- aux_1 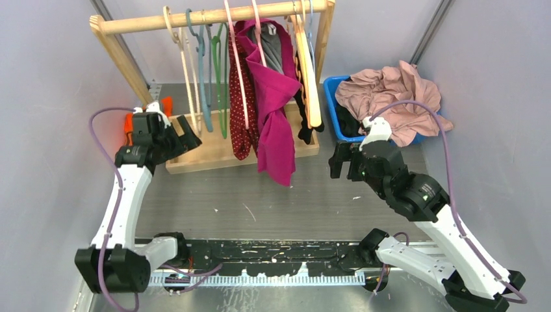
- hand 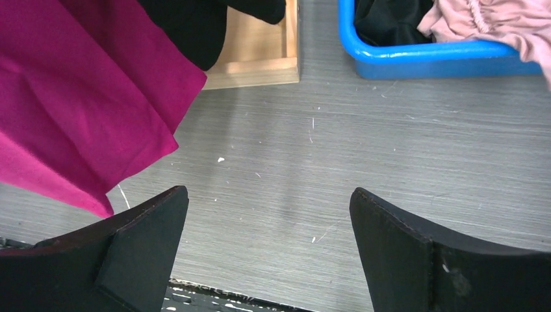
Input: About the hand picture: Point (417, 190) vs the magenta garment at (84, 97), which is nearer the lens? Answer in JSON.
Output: {"result": "magenta garment at (84, 97)"}
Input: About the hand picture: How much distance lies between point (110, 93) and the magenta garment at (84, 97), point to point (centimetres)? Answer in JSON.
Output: {"result_cm": 2.2}
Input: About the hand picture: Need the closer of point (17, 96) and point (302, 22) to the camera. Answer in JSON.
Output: {"result": "point (17, 96)"}
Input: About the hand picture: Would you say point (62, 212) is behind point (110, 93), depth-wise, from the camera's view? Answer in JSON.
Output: {"result": true}
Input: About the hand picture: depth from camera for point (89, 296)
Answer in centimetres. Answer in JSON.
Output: {"result_cm": 7.1}
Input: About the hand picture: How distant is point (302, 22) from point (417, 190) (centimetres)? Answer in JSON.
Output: {"result_cm": 31.2}
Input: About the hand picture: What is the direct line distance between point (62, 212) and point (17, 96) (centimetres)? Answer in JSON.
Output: {"result_cm": 37.8}
